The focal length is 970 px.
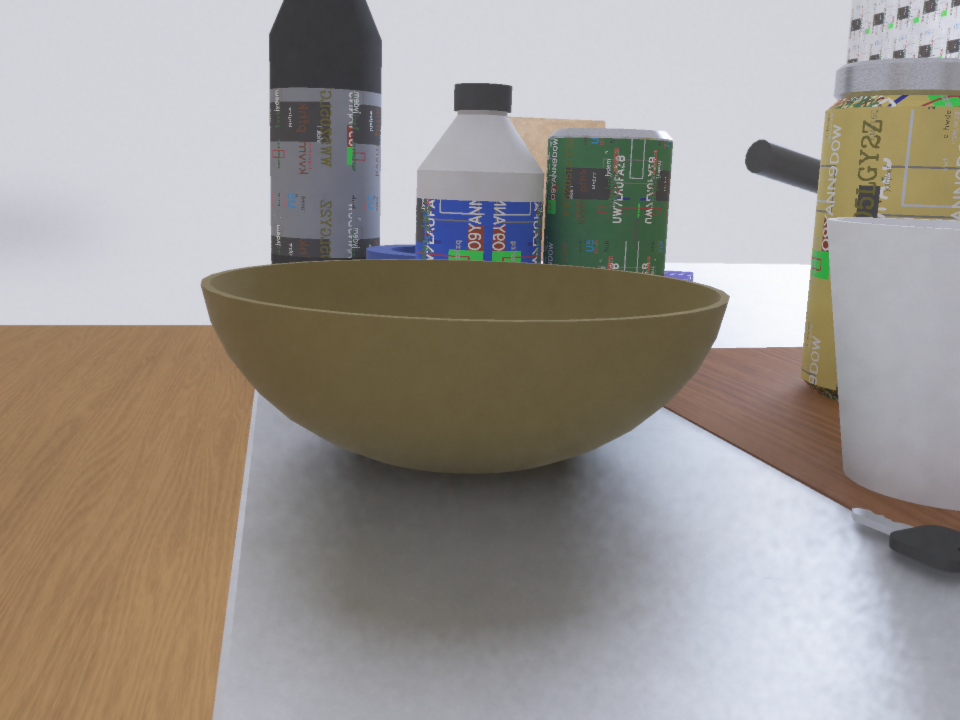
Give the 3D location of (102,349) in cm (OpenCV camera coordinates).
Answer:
(-157.9, -4.4, 405.4)

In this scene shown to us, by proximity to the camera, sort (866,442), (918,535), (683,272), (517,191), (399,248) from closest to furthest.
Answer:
1. (918,535)
2. (866,442)
3. (517,191)
4. (399,248)
5. (683,272)

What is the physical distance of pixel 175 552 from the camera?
77.09 inches

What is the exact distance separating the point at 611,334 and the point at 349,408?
8.0cm

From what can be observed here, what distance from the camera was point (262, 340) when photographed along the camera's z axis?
0.287 metres

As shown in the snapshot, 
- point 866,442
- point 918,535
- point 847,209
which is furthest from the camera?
point 847,209

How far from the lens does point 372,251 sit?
2.024 feet

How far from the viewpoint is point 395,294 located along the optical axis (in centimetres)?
43.3

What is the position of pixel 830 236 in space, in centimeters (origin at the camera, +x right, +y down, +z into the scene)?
(11.6, -4.1, 31.9)

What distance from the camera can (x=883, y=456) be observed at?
30.9 cm

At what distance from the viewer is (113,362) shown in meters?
3.798

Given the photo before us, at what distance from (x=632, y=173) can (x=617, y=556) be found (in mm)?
276

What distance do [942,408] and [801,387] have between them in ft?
0.598

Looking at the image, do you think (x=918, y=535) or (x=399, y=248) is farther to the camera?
(x=399, y=248)

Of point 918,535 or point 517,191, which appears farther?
point 517,191

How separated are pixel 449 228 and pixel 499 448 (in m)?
0.213

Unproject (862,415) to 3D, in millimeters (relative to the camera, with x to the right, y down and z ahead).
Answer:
(124, 18, 314)

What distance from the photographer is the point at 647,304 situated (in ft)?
1.313

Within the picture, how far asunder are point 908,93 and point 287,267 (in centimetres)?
27.1

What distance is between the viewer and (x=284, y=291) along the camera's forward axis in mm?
399

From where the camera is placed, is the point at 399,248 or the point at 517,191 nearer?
the point at 517,191

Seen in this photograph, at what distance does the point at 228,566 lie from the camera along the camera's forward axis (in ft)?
6.226

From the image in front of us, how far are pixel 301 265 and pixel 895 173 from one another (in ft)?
0.835
